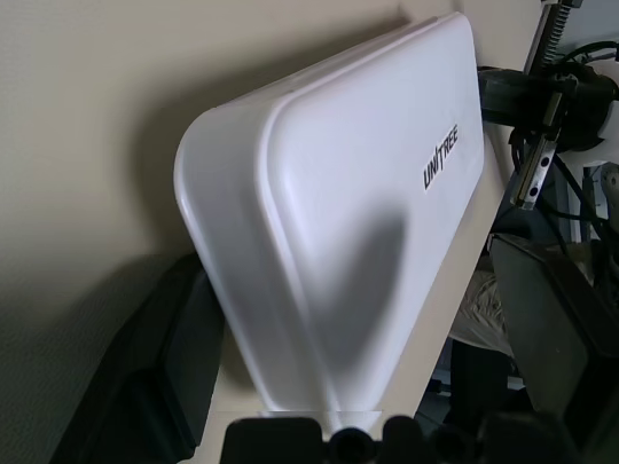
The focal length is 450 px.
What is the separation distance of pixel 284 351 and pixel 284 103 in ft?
0.184

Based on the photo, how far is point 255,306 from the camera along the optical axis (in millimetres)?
105

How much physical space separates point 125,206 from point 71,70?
0.108 ft

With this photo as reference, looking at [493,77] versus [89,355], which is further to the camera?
[493,77]

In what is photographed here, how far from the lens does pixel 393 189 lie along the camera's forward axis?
5.50 inches

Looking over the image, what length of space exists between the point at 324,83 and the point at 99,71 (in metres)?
0.053

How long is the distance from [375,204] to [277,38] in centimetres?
7.3

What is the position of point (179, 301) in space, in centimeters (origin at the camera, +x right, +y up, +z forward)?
(-2.7, -1.4, 9.4)

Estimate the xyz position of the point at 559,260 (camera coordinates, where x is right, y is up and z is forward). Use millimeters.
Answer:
(55, -6, 96)

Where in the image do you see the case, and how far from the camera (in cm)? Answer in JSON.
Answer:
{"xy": [338, 214], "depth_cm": 10.8}

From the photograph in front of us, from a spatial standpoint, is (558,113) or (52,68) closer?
(52,68)

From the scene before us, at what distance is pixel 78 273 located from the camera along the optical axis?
10.6 centimetres

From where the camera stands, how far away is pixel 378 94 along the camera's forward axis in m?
0.128

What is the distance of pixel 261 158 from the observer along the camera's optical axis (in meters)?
0.093

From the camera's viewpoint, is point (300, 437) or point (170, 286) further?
point (170, 286)

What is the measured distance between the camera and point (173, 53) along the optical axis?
12.4 centimetres

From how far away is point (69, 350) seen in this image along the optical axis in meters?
0.106

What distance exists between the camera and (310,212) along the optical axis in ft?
0.331
